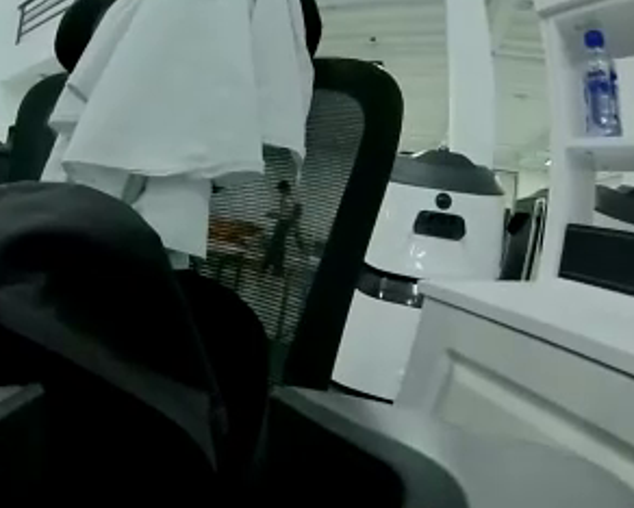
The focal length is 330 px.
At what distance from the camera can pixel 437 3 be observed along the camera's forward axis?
237.6 centimetres

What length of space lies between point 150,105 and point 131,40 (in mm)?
88

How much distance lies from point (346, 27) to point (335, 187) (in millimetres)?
3086

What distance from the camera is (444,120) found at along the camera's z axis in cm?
436.3

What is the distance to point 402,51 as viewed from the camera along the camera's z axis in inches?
121.95

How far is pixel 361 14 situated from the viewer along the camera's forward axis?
8.379ft

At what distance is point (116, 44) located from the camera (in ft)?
0.780

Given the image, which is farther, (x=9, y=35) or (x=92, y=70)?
(x=9, y=35)

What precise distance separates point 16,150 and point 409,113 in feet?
15.435

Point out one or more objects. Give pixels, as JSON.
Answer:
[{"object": "bag", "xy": [46, 285]}]

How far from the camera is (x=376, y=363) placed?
1146 millimetres

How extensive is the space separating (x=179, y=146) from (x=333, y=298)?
8.11 inches

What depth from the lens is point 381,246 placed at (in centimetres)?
114.3

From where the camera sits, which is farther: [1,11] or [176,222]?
[1,11]

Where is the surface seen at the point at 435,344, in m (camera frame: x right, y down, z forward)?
(0.145, 0.106, 0.420)

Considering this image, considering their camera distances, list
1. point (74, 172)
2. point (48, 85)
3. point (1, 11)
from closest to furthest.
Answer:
point (74, 172), point (48, 85), point (1, 11)

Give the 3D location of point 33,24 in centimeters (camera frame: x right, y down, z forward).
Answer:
(-314.3, -292.3, 240.5)

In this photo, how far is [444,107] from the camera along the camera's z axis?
4222mm
